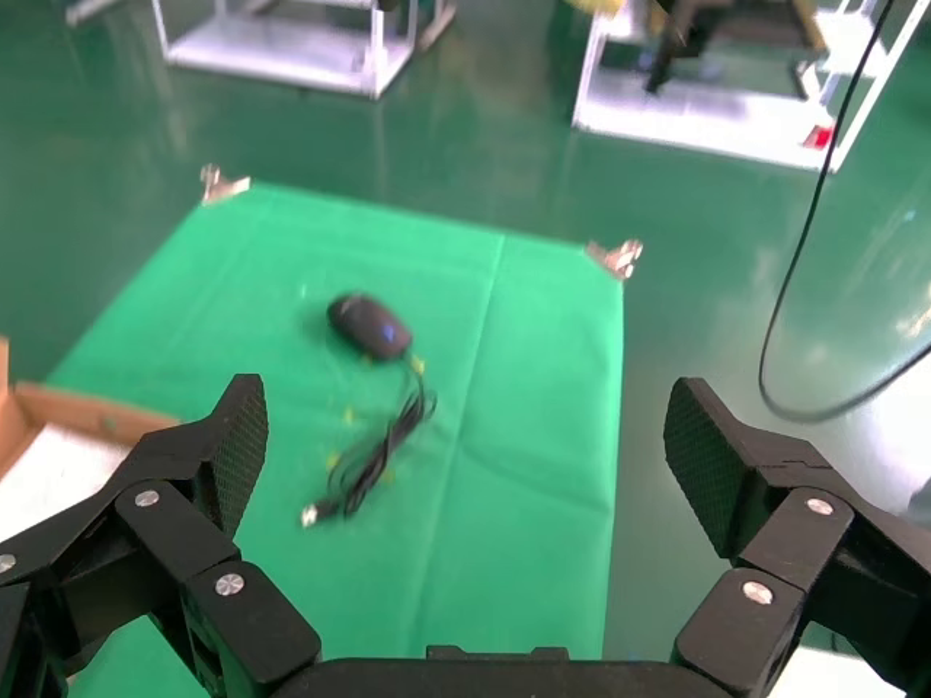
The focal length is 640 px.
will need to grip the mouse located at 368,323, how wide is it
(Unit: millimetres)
About 51 mm.
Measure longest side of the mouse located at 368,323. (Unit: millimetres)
About 94 mm.
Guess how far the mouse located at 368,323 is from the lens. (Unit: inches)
About 26.1 in.
